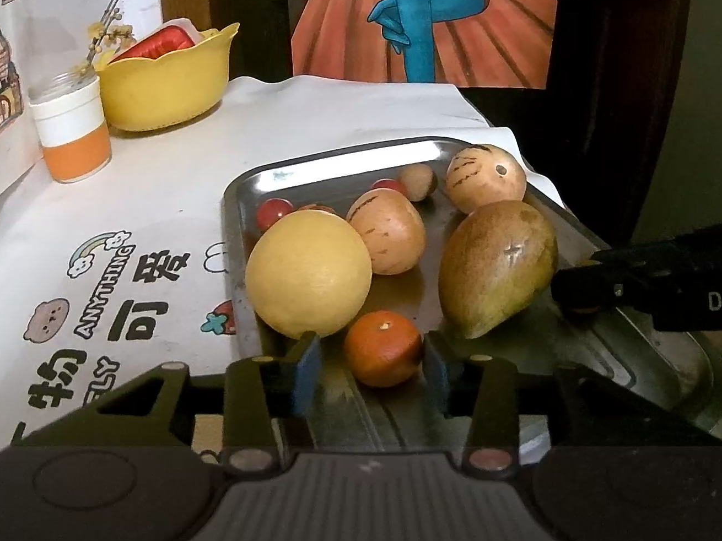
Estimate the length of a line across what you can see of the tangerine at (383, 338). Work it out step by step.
Actual size ≈ 3.2 cm
Opposite edges: (383, 310), (383, 388)
Size in pixels = 388 - 310 = 78 px
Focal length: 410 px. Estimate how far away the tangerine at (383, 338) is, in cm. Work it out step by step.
Distance from the camera = focal length × actual size / size in pixels = 410 × 3.2 / 78 = 16.8 cm
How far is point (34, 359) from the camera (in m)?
0.163
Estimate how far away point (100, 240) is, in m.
0.256
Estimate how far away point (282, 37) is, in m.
0.737
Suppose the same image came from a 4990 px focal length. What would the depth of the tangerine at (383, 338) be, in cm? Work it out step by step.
Distance from the camera = focal length × actual size / size in pixels = 4990 × 3.2 / 78 = 204.7 cm
